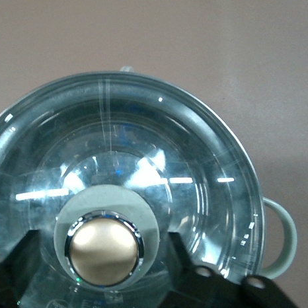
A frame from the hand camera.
[request] Homework: in the wrist camera image, how far above or below the gripper axis is the knob @ [103, 248]?
[reply] 12 millimeters up.
[request] Give the depth of the knob @ [103, 248] relative to the camera.
[reply] Roughly 140 millimeters.
[request] how far is the knob @ [103, 248] off the gripper centerline, left or right?
[reply] 2 millimeters to the right.
